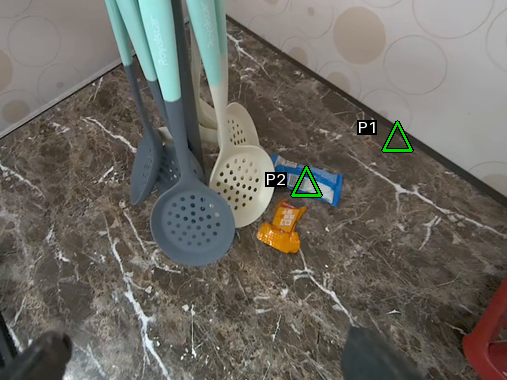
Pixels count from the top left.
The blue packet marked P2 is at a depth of 55.6 cm.
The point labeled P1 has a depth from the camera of 63.6 cm.
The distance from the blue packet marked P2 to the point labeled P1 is 21.3 cm.
